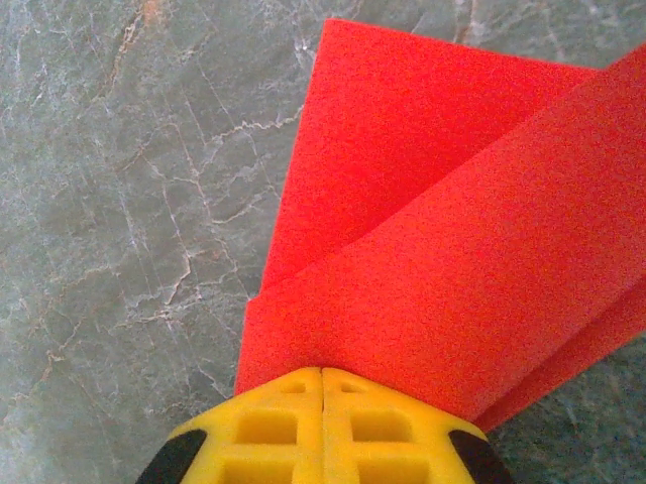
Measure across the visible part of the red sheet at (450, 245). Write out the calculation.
Actual size ~ 6.3 cm
Edge pixels: (436, 405), (468, 48)
Apparent size = sqrt((468 - 436)**2 + (405 - 48)**2) = 358 px
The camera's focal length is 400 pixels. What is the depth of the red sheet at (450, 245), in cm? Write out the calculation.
Depth = focal length * actual size / apparent size = 400 * 6.3 / 358 = 7.0 cm
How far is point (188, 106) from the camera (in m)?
0.10
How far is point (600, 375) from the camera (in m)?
0.06
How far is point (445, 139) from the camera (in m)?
0.07
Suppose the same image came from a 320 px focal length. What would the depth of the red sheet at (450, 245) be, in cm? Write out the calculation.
Depth = focal length * actual size / apparent size = 320 * 6.3 / 358 = 5.6 cm
